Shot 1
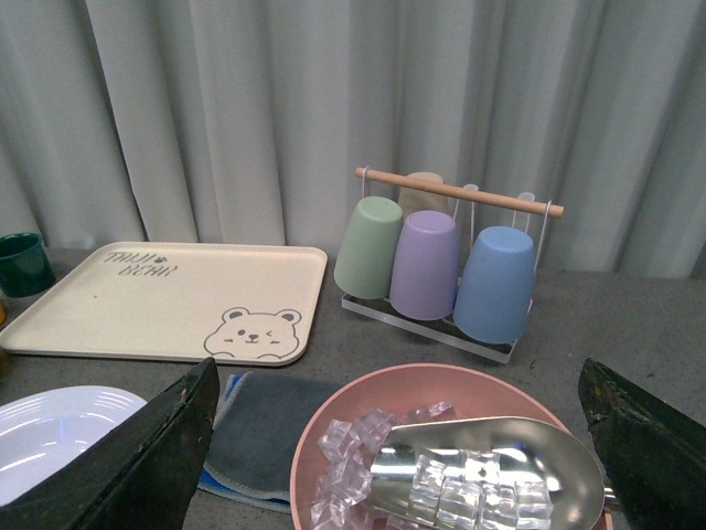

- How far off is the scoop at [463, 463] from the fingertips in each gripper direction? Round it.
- It needs 7cm right, 19cm down and 11cm forward.
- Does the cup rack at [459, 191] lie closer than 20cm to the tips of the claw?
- Nope.
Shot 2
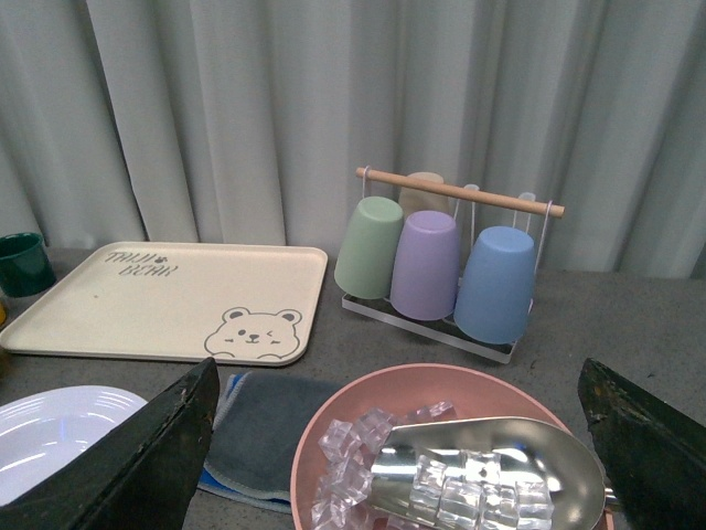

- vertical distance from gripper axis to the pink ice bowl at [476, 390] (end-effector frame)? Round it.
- 20cm down in the wrist view.
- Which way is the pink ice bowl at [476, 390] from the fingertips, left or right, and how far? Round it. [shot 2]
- Roughly 9cm right for the pink ice bowl at [476, 390].
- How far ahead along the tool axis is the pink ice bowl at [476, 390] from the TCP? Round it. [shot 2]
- The pink ice bowl at [476, 390]: 19cm.
